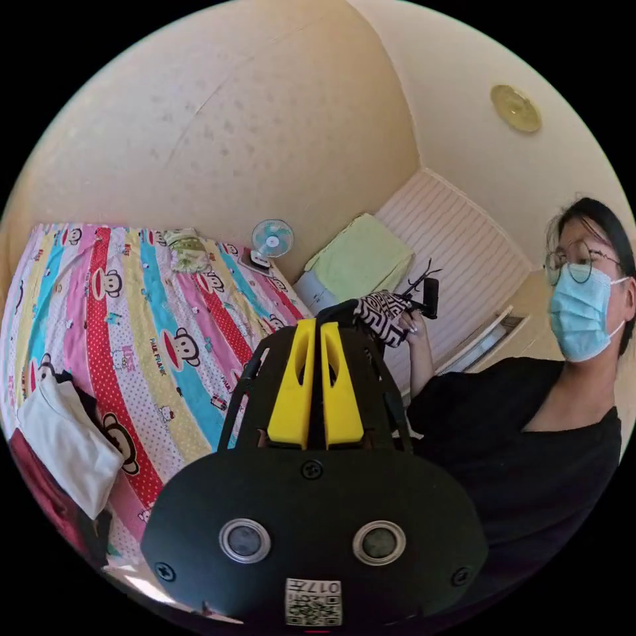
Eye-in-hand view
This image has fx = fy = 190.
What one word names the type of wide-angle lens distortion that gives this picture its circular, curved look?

fisheye

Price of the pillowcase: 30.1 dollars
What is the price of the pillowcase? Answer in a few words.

30.1 dollars

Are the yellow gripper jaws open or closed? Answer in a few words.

closed or nearly closed

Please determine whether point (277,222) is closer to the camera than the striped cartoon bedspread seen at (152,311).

no

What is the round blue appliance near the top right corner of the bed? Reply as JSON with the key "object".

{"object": "fan"}

